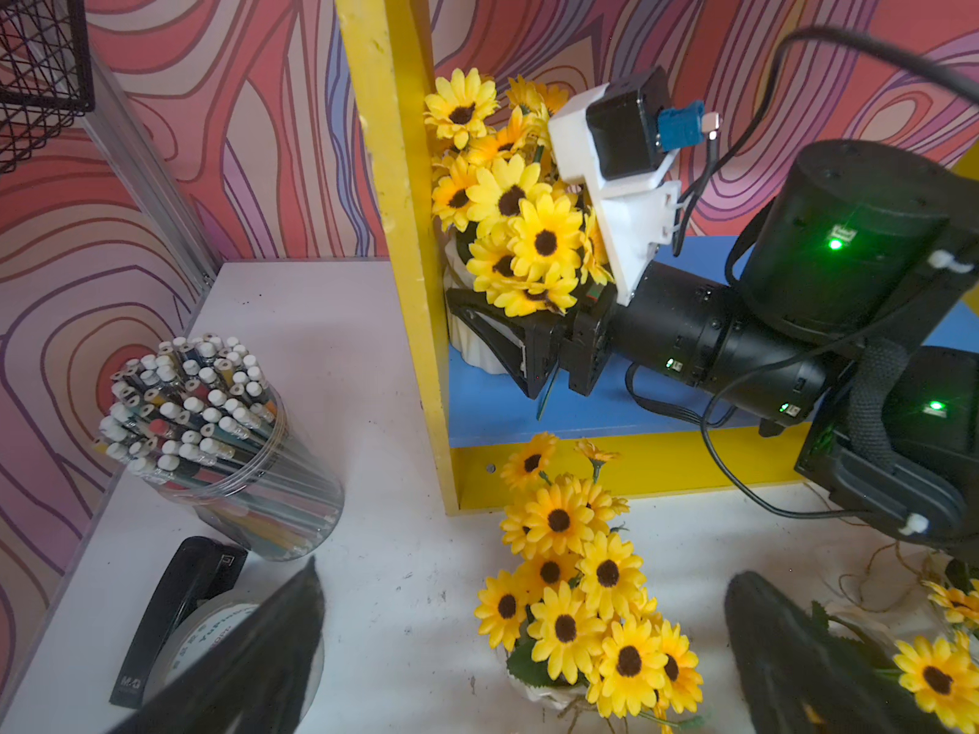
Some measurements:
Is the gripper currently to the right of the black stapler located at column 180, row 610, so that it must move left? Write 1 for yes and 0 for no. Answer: 1
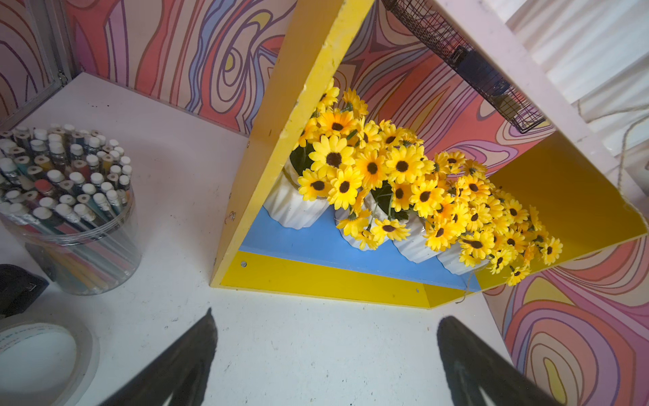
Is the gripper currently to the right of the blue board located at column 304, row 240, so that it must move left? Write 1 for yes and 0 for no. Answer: 1
